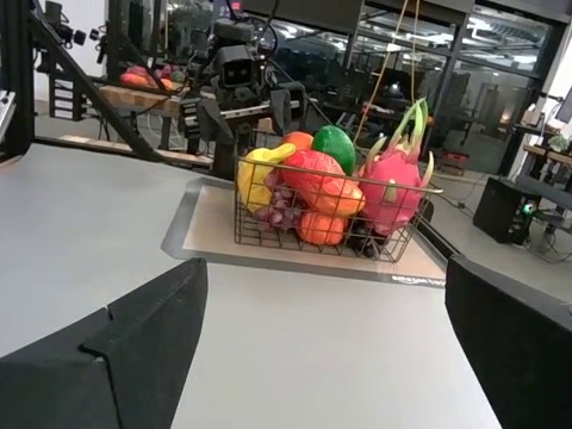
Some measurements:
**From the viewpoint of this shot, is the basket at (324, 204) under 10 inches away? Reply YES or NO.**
NO

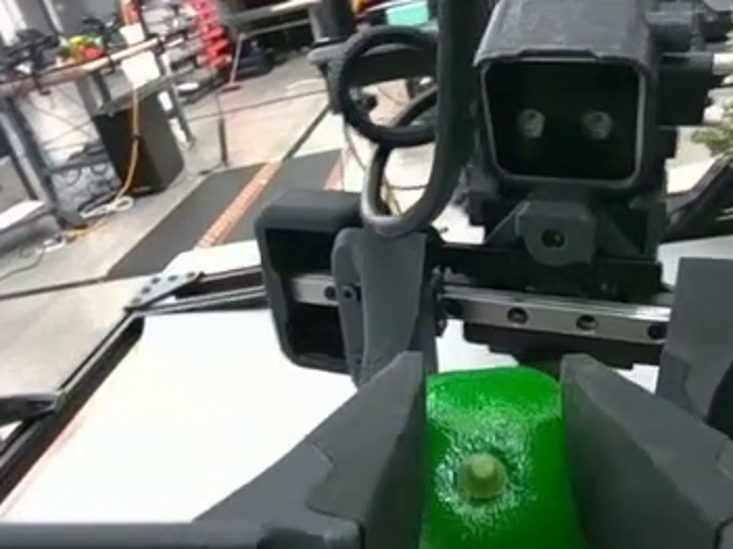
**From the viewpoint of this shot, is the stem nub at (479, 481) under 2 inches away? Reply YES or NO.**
NO

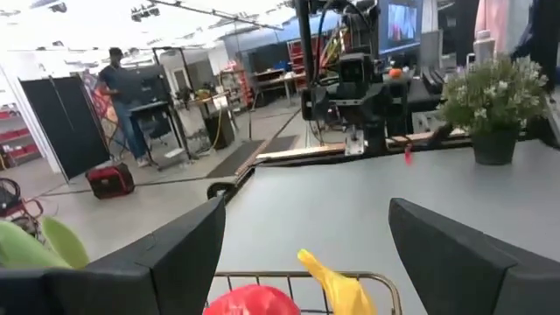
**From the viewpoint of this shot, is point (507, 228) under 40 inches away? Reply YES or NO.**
YES

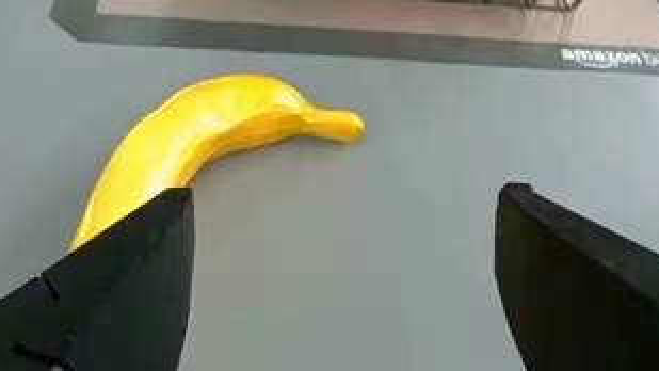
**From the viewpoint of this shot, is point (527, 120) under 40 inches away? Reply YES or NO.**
YES

